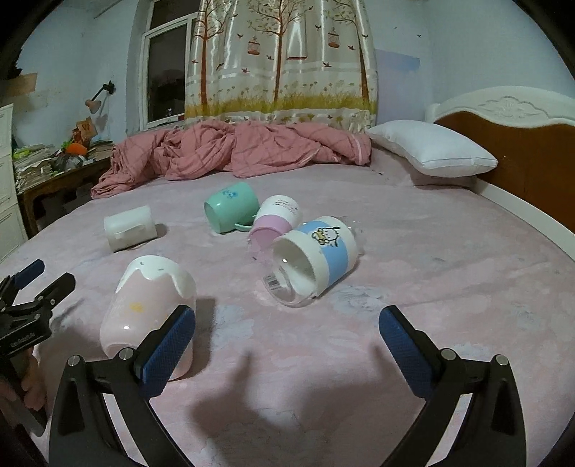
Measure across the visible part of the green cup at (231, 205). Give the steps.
True span ≈ 9.0 cm
Edge pixels: (224, 189), (242, 231)
Span in pixels = √((242 - 224)² + (231 - 189)²) = 46 px
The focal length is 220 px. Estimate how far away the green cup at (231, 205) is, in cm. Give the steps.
Distance from the camera = focal length · true span / span in pixels = 220 · 9.0 / 46 = 43.0 cm
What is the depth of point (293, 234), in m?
0.246
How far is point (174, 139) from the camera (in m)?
1.004
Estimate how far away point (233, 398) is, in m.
0.132
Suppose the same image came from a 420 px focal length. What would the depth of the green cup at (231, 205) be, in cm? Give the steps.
Distance from the camera = focal length · true span / span in pixels = 420 · 9.0 / 46 = 82.2 cm
